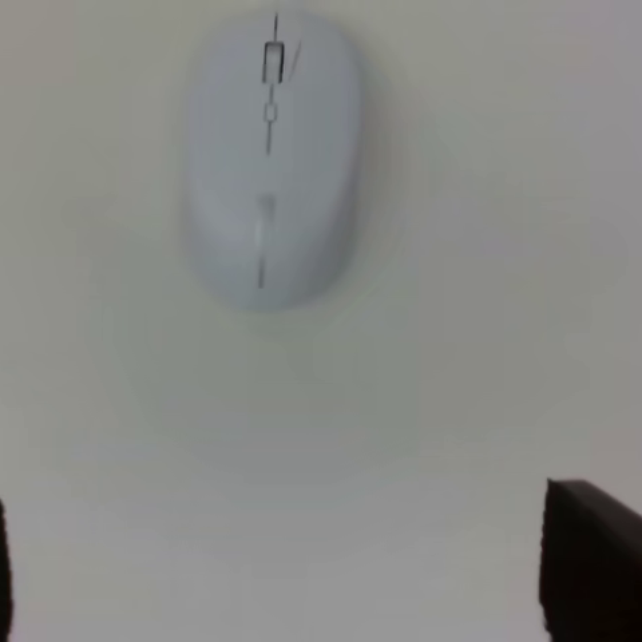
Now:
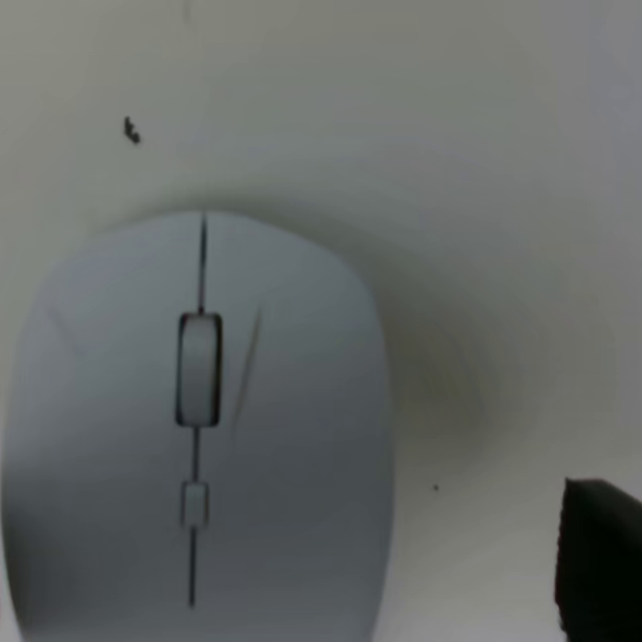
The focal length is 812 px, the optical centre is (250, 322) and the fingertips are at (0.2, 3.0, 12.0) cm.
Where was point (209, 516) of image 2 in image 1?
[277, 117]
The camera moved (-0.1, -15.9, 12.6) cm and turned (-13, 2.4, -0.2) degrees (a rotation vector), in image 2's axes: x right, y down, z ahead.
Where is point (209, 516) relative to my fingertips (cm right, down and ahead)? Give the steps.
Same point in image 1: (277, 117)
Lens distortion: small
With the camera's turn undone = (277, 117) rotated by (13, -2.4, 0.2) degrees = (245, -95)
Shift in y = -95 - 516 = -611 px
Pixels from centre = -95 - 322 = -417 px
Depth = (focal length * move down - pixels from centre * move ahead) / shift = (812 * (-15.9) - (-417) * 12.6) / (-611) = (-12910.8 - (-5254.2)) / (-611) = -7656.6 / (-611) = 12.5 cm
Right of the camera = (x - centre x) * depth / focal length = (209 - 250) * 12.5 / 812 = -0.6 cm
Down from the camera = (y - centre y) * depth / focal length = (516 - 322) * 12.5 / 812 = 3.0 cm
Offset = (right, down, depth) - fingertips = (-0.6, 3.0, 12.5) - (0.2, 3.0, 12.0) = (-0.8, 0.0, 0.5) cm
Between the fingers? yes
